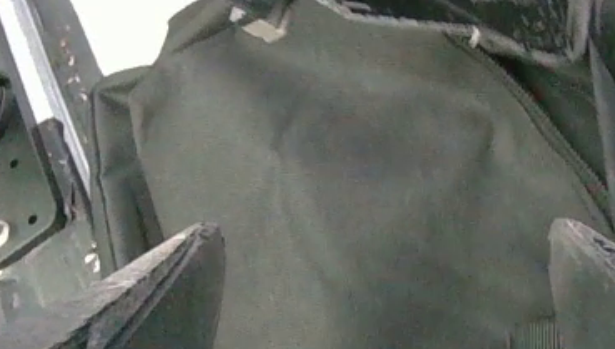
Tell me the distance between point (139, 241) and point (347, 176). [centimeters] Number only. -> 10.6
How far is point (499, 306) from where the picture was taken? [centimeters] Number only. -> 21.2
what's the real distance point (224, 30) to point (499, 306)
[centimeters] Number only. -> 16.2
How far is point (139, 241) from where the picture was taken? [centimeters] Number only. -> 30.9
